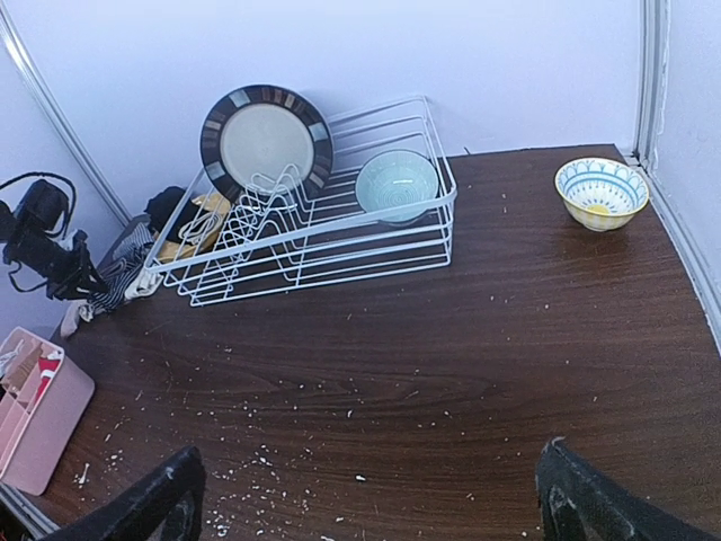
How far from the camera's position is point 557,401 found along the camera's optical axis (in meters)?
0.306

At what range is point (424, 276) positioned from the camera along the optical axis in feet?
1.509

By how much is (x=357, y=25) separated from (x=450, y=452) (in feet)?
1.888

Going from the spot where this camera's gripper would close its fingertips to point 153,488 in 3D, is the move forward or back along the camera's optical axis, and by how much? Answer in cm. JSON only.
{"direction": "back", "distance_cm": 2.5}

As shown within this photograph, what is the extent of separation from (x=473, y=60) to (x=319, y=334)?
0.457 m

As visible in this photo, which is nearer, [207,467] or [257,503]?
[257,503]

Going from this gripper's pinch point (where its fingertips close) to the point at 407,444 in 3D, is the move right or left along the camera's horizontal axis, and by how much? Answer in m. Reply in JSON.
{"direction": "right", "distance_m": 0.036}

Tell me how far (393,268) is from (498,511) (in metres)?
0.309

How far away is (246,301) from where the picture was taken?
1.703ft

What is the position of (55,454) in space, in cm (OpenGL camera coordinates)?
(-45.6, -27.4, -38.6)

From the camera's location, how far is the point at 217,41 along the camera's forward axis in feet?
1.786

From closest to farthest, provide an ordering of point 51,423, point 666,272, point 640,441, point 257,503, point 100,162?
point 640,441 < point 257,503 < point 666,272 < point 51,423 < point 100,162

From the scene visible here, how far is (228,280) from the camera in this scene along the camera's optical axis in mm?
558

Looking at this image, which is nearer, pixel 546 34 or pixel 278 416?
pixel 278 416

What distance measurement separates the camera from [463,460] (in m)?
0.297

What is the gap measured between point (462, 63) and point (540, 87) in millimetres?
130

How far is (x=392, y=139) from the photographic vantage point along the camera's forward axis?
630 millimetres

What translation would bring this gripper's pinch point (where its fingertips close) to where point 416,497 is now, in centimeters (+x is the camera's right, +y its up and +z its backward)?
(4.1, -14.1, -19.3)

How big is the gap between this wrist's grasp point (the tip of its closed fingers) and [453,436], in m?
0.256

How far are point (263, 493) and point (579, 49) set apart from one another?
28.02 inches

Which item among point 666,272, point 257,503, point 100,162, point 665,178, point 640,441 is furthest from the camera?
point 100,162

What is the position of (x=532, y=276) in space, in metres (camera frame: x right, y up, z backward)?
(0.191, -0.010, -0.412)

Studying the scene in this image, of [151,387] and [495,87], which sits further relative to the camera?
[495,87]

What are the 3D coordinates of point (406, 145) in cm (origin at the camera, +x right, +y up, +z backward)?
(6.9, 21.1, -63.5)

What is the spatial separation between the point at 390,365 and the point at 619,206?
1.167 feet

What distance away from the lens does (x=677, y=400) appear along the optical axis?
0.259 meters

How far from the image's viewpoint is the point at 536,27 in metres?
0.451
